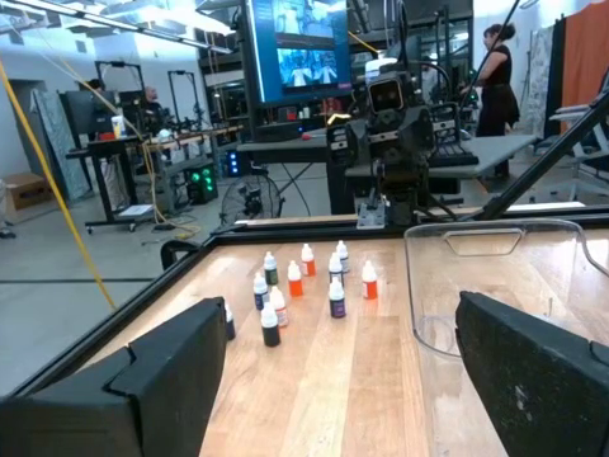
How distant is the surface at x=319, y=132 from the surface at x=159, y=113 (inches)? 121.9in.
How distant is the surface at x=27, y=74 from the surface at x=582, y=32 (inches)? 231.1in.
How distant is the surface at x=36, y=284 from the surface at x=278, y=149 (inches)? 102.3in.
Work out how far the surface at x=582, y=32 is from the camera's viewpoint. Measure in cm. 394.0cm.
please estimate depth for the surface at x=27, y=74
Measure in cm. 462.5cm.
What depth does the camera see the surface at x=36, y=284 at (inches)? 115.0in.
